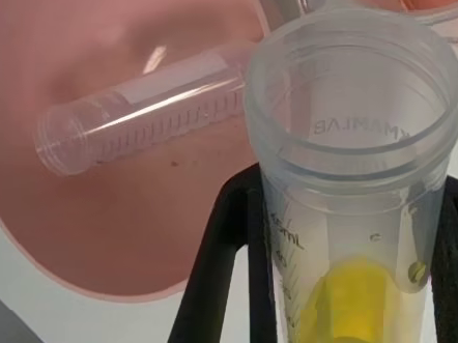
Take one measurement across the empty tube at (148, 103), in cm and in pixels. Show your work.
True span ~ 3.1 cm
Opposite edges: (139, 78), (163, 143)
Span in pixels = sqrt((163 - 139)**2 + (143 - 78)**2) = 69 px
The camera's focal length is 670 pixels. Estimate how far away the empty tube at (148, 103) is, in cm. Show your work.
Depth = focal length * true span / span in pixels = 670 * 3.1 / 69 = 30.1 cm
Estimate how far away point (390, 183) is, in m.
0.102
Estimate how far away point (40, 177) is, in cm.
29.9
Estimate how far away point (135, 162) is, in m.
0.322
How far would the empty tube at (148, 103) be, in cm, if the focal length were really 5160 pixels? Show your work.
Depth = focal length * true span / span in pixels = 5160 * 3.1 / 69 = 231.8 cm
